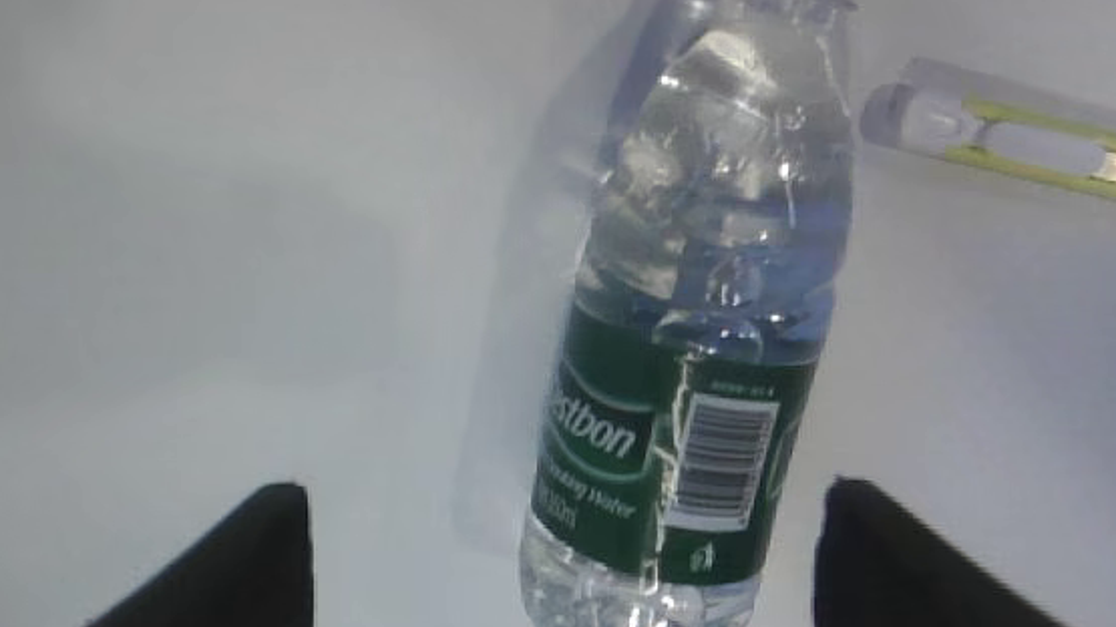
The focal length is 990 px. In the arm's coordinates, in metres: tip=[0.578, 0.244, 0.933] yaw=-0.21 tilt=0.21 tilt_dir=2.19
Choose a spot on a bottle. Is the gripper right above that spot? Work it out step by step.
Bottle: pixel (700, 310)
Where the gripper would land: (628, 332)
Gap right in the image ~ 0.016 m
Gap up in the image ~ 0.006 m
Image right, in the arm's axes = (cos(yaw), sin(yaw)) = (cos(-0.21), sin(-0.21)) = (0.978, -0.208)
Image up, in the arm's axes = (-sin(yaw), cos(yaw)) = (0.208, 0.978)
Move = gap right * image right + gap up * image up = 0.016 * (0.978, -0.208) + 0.006 * (0.208, 0.978) = (0.017, 0.003) m
New position = tip + move = (0.578, 0.244) + (0.017, 0.003) = (0.595, 0.247) m
Length of the move = sqrt(0.017**2 + 0.003**2) = 0.017 m
Lined up (within 0.02 m)? 0.017 < 0.02, so yes
